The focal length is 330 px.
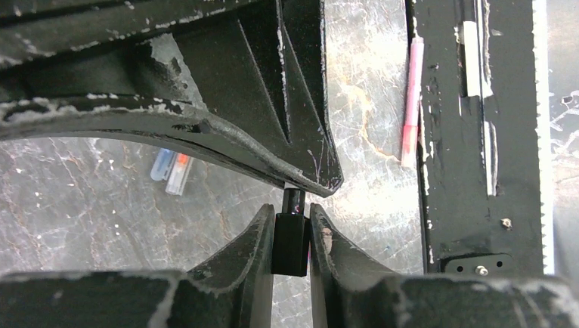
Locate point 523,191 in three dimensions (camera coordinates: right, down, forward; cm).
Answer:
(22.9, 2.7, 31.3)

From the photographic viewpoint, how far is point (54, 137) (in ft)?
0.99

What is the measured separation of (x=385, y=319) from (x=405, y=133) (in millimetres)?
292

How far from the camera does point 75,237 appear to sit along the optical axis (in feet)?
1.01

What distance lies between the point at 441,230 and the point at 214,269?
293 millimetres

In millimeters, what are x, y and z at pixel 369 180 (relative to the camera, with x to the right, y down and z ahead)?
(76, 16, 312)

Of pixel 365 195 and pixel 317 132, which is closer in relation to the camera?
pixel 317 132

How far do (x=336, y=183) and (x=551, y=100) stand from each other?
297 millimetres

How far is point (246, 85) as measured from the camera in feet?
0.31

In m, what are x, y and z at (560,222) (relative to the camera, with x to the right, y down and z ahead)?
(0.270, 0.058, 0.316)

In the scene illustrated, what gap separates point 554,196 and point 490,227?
72 millimetres

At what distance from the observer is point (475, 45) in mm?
305

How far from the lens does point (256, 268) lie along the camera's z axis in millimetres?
82

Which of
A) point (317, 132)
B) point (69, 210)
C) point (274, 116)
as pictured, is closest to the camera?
point (274, 116)

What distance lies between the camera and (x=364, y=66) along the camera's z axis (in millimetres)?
305

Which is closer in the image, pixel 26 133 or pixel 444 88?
pixel 26 133

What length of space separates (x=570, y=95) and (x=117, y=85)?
39.4 cm

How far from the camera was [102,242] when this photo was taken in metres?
0.31

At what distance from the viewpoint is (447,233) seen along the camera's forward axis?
1.034ft

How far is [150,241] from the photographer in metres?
0.31

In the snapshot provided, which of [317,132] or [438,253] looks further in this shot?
[438,253]

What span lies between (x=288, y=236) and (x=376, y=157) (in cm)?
20.8

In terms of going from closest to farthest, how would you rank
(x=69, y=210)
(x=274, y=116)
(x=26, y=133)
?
(x=26, y=133), (x=274, y=116), (x=69, y=210)
